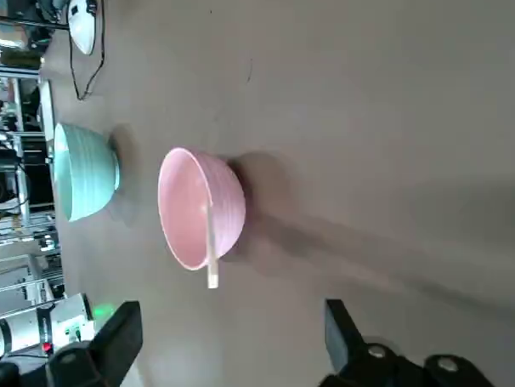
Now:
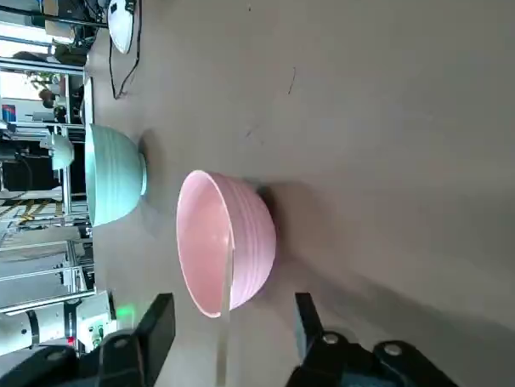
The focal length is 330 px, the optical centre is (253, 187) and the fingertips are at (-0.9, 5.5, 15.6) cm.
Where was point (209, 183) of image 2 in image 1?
[188, 158]
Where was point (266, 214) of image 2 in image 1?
[237, 182]
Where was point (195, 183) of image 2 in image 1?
[175, 159]
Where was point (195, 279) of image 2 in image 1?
[178, 244]
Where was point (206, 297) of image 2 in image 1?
[190, 256]
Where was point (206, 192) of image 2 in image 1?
[183, 169]
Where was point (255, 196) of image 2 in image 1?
[227, 168]
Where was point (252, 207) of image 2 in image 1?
[225, 174]
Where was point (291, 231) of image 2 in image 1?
[259, 195]
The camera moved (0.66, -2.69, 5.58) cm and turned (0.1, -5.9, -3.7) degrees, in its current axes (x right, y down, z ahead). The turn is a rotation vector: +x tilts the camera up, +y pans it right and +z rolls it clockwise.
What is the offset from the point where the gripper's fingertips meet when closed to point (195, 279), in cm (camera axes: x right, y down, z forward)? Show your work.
Match in image 1: (178, 244)
Lens distortion: small
With the camera's turn undone = (178, 244) rotated by (-0.1, 5.9, 3.7) degrees = (210, 240)
Parallax in y = 240 - 279 = -39 px
Pixels from centre = 240 - 187 = 53 px
Depth = (focal length * move down - pixels from centre * move ahead) / parallax = (330 * (-2.69) - 53 * 5.58) / (-39) = (-887.7 - 295.74) / (-39) = -1183.44 / (-39) = 30.3 cm
Right of the camera = (x - centre x) * depth / focal length = (195 - 253) * 30.3 / 330 = -5.3 cm
Down from the camera = (y - centre y) * depth / focal length = (279 - 187) * 30.3 / 330 = 8.4 cm
Offset = (right, down, depth) - fingertips = (-5.3, 8.4, 30.3) - (-0.9, 5.5, 15.6) = (-4.4, 2.9, 14.7) cm
Between the fingers? no
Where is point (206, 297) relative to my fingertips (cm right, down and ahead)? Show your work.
Match in image 1: (190, 256)
Lens distortion: small
With the camera's turn undone = (190, 256) rotated by (-0.1, 5.9, 3.7) degrees = (220, 253)
Parallax in y = 253 - 297 = -44 px
Pixels from centre = 253 - 187 = 66 px
Depth = (focal length * move down - pixels from centre * move ahead) / parallax = (330 * (-2.69) - 66 * 5.58) / (-44) = (-887.7 - 368.28) / (-44) = -1255.98 / (-44) = 28.5 cm
Right of the camera = (x - centre x) * depth / focal length = (206 - 253) * 28.5 / 330 = -4.1 cm
Down from the camera = (y - centre y) * depth / focal length = (297 - 187) * 28.5 / 330 = 9.5 cm
Offset = (right, down, depth) - fingertips = (-4.1, 9.5, 28.5) - (-0.9, 5.5, 15.6) = (-3.2, 4.0, 12.9) cm
Between the fingers? no
